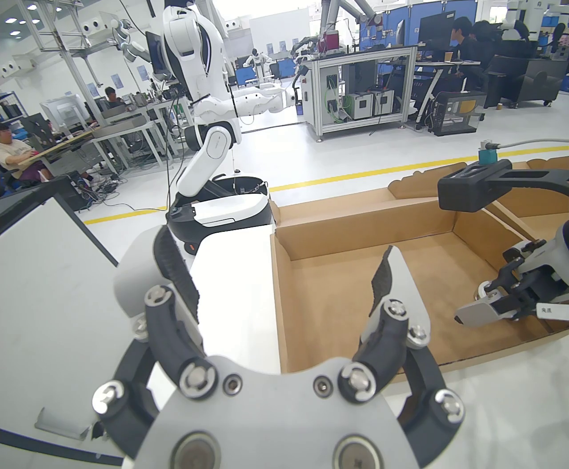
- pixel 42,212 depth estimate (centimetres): 37.6
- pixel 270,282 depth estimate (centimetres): 36.2
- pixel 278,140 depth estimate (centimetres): 302.5
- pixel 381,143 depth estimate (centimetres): 241.1
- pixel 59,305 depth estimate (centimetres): 37.9
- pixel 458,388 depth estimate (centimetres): 20.2
